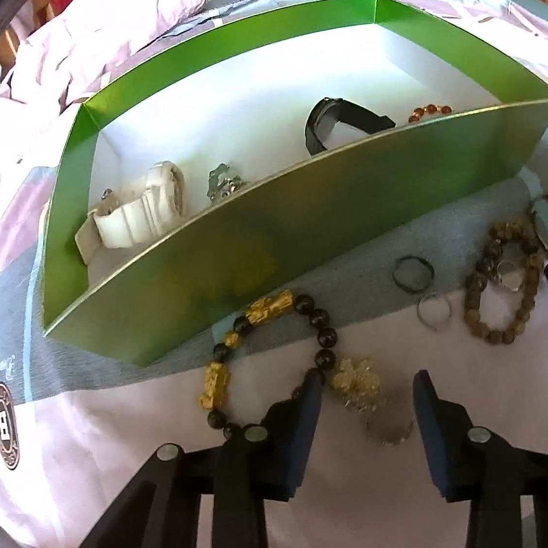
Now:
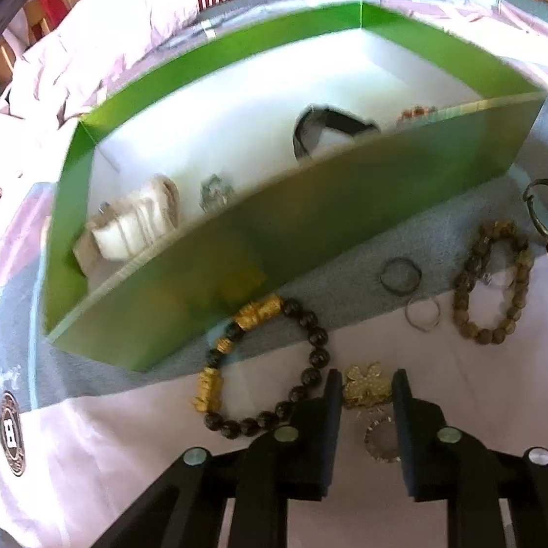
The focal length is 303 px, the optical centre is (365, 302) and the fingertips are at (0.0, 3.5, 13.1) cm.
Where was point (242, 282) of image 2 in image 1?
[252, 273]
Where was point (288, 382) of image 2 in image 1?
[295, 380]
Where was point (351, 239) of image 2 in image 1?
[364, 235]
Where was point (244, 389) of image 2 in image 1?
[252, 385]
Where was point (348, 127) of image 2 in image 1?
[361, 122]
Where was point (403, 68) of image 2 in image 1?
[417, 65]
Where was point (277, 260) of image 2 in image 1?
[288, 252]
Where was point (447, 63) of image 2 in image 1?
[462, 63]
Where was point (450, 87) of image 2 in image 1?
[464, 87]
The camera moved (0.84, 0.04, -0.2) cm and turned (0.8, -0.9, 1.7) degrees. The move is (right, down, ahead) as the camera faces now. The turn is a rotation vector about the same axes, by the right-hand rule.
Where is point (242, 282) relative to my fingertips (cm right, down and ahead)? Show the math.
Same point in image 1: (252, 273)
Lens distortion: too large to triangulate
Estimated depth ≈ 12.6 cm
Right of the camera ≈ -5.4 cm
Down from the camera ≈ -0.9 cm
From the fingertips = (right, down, depth) - fingertips = (-5.4, -0.9, 12.6) - (0.0, 3.5, 13.1) = (-5.4, -4.4, -0.5) cm
Would closing now pinch that exact spot? no
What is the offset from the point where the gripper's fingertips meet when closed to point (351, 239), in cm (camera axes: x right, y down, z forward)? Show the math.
Same point in image 1: (364, 235)
Lens distortion: small
With the camera's turn undone = (364, 235) rotated by (-0.8, 0.9, -1.7) degrees = (367, 239)
Disparity in x = 367 - 351 = 16 px
Pixels from centre = 367 - 365 = 2 px
Depth = (focal length · move right - pixels from centre · move ahead) / disparity = (303 · 0.84 - 2 · (-0.2)) / 16 = (254.52 - (-0.4)) / 16 = 254.92 / 16 = 15.9 cm
Right of the camera = (x - centre x) · depth / focal length = (351 - 365) · 15.9 / 303 = -0.7 cm
Down from the camera = (y - centre y) · depth / focal length = (239 - 302) · 15.9 / 303 = -3.3 cm
From the fingertips = (right, down, depth) - fingertips = (-0.7, -3.3, 15.9) - (0.0, 3.5, 13.1) = (-0.7, -6.8, 2.8) cm
Would closing now pinch that exact spot? no
